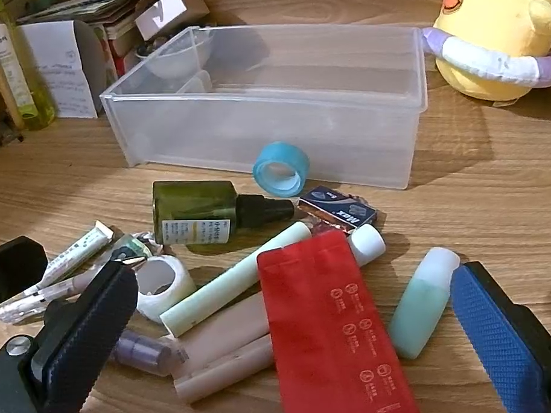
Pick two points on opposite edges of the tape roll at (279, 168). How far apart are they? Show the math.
Real size ≈ 3.9 cm
Edge pixels: (256, 159), (306, 181)
Size in the image = √((306 - 256)² + (181 - 159)²) = 55 px
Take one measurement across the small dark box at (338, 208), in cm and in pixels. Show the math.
Real size ≈ 5.3 cm
Edge pixels: (303, 193), (374, 223)
Size in the image = √((374 - 303)² + (223 - 193)²) = 77 px
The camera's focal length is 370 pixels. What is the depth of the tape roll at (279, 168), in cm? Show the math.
Depth = focal length · real size / size in the image = 370 · 3.9 / 55 = 26.2 cm
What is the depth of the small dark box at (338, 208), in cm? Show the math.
Depth = focal length · real size / size in the image = 370 · 5.3 / 77 = 25.5 cm
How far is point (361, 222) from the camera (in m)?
0.23
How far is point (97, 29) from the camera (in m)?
0.39
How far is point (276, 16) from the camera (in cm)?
46.3
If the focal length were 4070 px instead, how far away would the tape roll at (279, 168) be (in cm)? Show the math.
Depth = focal length · real size / size in the image = 4070 · 3.9 / 55 = 288.6 cm
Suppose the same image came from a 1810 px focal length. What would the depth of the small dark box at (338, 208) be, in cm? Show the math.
Depth = focal length · real size / size in the image = 1810 · 5.3 / 77 = 124.6 cm
